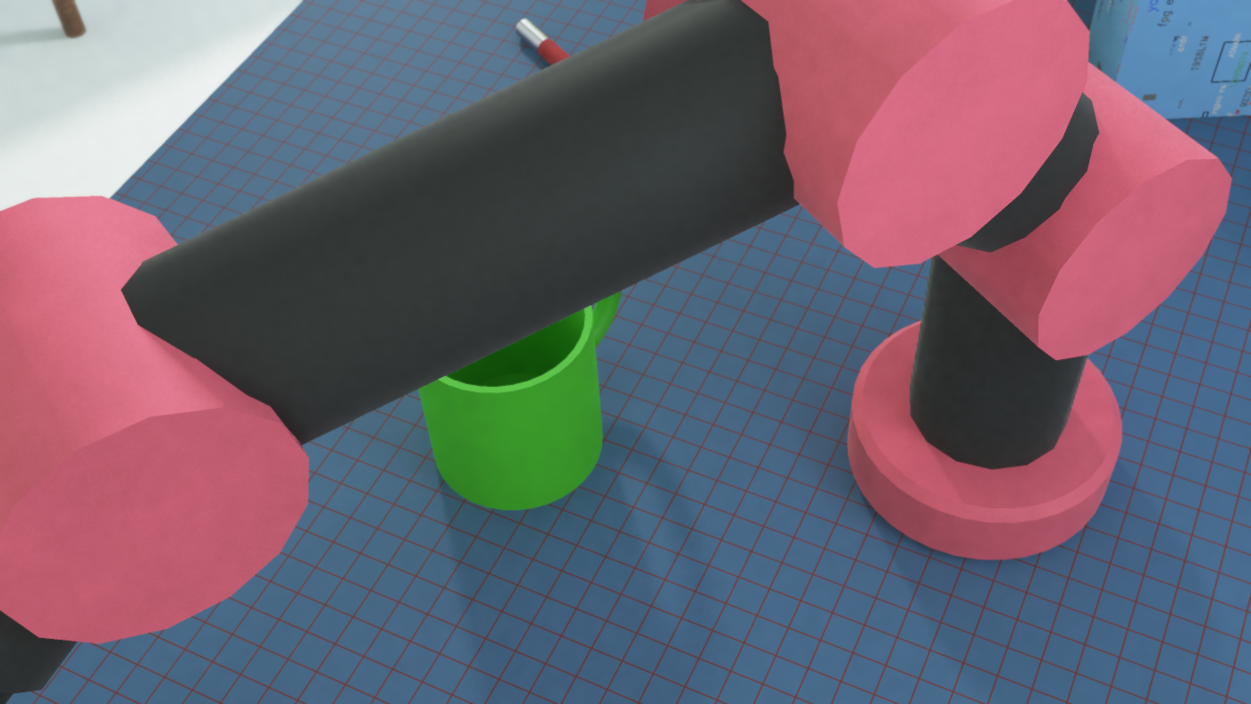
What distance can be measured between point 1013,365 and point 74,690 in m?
0.38

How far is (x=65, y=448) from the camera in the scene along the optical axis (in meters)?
0.35

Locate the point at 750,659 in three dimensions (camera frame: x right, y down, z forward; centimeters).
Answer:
(4.9, 12.0, 57.8)

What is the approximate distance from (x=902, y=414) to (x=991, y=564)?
0.07 m

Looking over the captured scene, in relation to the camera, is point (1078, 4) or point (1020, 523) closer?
point (1020, 523)

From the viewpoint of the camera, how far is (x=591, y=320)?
23.16 inches

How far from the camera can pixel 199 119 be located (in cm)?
80.0

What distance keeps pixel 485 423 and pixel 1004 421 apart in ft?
0.66

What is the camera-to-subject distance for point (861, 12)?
0.36 m

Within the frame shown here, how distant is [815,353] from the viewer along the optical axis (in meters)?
0.68

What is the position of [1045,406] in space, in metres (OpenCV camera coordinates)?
(0.159, 0.021, 0.561)

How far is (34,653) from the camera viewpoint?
38.9 cm

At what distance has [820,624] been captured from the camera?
0.59m

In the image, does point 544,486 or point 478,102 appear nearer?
point 478,102

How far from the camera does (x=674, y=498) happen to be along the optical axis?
0.63 m

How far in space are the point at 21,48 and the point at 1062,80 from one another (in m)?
1.85

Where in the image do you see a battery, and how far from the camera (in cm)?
(540, 42), 81.6 cm

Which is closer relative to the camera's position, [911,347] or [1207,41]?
[911,347]
